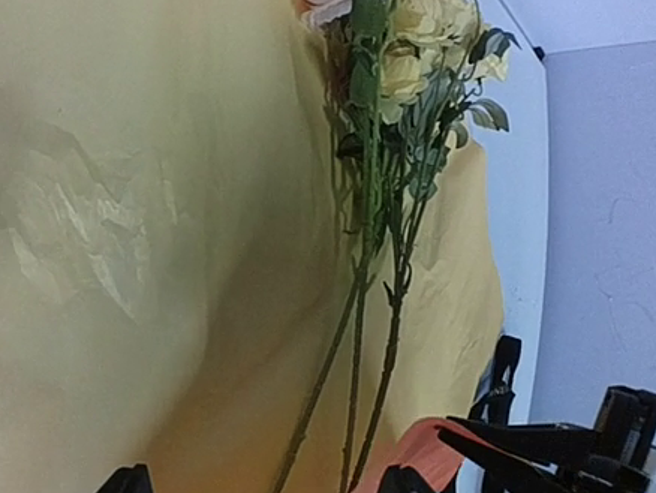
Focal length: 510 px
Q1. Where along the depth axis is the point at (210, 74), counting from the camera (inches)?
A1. 10.4 inches

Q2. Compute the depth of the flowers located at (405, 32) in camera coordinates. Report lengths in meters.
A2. 0.326 meters

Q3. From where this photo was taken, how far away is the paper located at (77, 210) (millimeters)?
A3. 208 millimeters

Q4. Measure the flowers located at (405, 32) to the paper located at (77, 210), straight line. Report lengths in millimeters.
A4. 242 millimeters

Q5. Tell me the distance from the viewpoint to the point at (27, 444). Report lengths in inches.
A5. 7.4 inches

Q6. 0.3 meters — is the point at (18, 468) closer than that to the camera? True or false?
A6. True

